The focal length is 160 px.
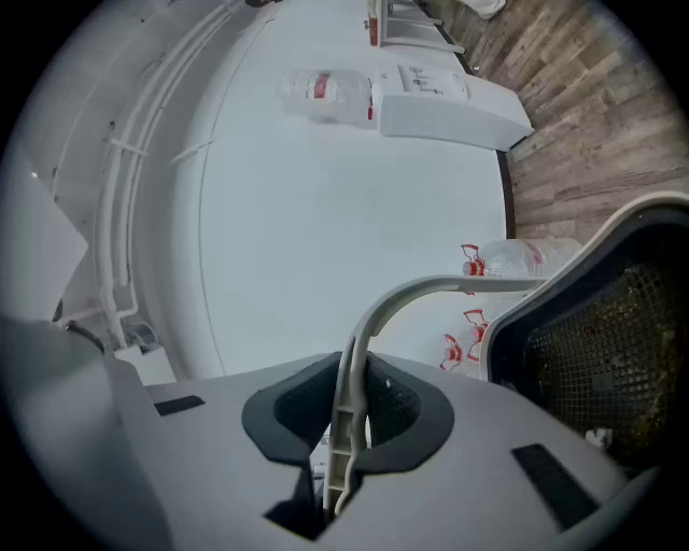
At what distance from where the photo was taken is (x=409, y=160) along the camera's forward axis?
0.72m

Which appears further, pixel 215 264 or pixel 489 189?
pixel 215 264

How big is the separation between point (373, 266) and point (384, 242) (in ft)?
0.43

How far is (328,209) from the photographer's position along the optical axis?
79.2 centimetres

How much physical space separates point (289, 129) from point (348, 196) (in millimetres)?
596

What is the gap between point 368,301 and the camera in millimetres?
827

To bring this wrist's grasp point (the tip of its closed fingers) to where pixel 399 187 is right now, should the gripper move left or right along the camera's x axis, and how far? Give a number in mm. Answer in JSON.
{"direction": "right", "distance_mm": 265}

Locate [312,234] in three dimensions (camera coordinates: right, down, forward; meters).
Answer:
(-0.186, -0.215, 0.814)

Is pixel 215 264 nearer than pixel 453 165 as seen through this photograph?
No

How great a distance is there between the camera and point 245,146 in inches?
30.99

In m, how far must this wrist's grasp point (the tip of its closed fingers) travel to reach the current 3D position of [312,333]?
0.84

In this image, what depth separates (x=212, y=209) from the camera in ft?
2.82

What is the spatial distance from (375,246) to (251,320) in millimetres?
861

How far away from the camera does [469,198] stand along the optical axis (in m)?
0.71

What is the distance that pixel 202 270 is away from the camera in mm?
921

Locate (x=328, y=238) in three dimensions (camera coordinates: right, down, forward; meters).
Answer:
(-0.101, -0.190, 0.809)

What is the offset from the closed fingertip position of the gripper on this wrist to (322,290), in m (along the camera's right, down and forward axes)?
(-0.131, 0.022, 0.737)

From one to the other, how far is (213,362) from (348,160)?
174.1cm

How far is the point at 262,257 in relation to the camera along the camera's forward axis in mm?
858

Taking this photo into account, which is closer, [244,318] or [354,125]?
[354,125]

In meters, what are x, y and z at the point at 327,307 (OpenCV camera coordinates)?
(-0.112, 0.168, 0.852)

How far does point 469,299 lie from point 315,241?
0.88 m

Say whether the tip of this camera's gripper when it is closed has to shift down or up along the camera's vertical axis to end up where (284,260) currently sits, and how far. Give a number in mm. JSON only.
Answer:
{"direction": "up", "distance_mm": 133}

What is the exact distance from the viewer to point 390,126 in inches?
24.76

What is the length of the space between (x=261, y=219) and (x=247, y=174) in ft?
1.06
